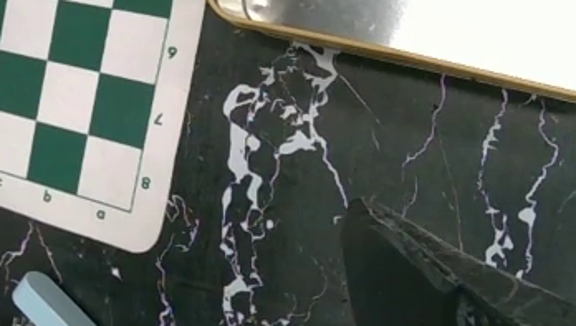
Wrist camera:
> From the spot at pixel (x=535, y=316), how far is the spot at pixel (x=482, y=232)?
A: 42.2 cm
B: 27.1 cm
B: 27.1 cm
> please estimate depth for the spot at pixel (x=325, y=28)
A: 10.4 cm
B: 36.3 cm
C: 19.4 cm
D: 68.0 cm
B: 36.3 cm
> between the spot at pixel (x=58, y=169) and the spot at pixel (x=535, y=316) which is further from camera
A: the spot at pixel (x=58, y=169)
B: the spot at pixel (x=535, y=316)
A: the spot at pixel (x=58, y=169)
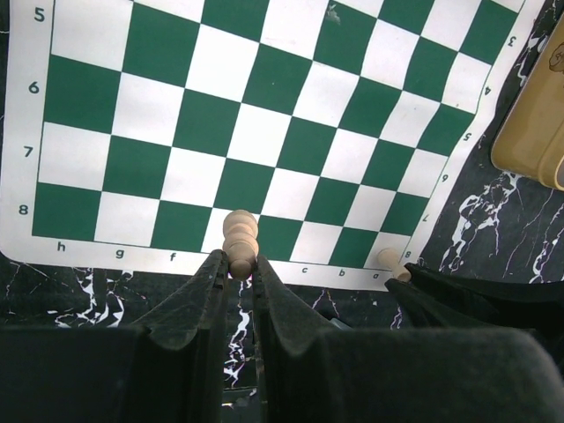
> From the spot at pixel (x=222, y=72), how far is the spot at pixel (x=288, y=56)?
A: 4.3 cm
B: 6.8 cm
A: 4.3 cm
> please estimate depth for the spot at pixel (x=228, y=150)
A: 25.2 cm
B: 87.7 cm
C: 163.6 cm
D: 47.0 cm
A: 25.2 cm
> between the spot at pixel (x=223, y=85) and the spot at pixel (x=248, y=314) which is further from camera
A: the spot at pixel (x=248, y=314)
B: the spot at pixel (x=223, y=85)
A: the spot at pixel (x=248, y=314)
